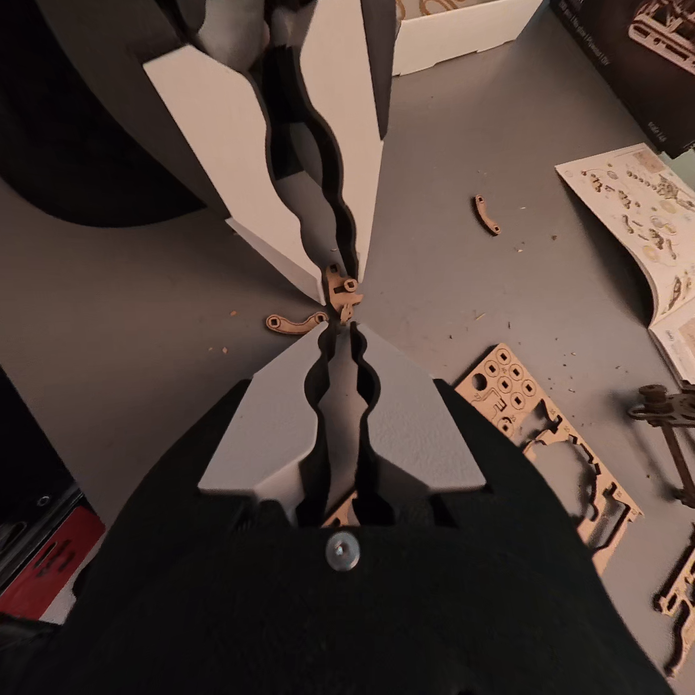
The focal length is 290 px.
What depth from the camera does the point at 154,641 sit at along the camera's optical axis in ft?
0.13

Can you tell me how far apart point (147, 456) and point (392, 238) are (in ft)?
0.55

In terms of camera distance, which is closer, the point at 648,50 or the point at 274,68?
the point at 274,68

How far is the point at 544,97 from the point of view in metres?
0.26

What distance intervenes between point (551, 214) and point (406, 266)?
5.55 inches

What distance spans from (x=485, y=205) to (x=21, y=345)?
10.48 inches

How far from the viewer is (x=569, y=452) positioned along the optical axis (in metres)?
0.18

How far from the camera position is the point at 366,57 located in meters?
0.10

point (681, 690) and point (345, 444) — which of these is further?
point (681, 690)

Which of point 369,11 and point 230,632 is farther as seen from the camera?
point 369,11

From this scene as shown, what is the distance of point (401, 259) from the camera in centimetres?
17.7

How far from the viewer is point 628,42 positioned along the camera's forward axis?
0.27 meters

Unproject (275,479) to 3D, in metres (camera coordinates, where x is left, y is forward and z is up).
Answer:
(0.016, 0.065, -0.030)

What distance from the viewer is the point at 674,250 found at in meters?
0.23

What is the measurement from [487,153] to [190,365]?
251mm

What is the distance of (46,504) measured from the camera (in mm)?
177

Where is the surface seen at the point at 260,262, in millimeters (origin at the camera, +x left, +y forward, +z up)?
(45, 152, 44)

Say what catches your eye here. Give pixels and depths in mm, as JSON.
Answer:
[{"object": "white box", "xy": [451, 34], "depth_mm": 206}]
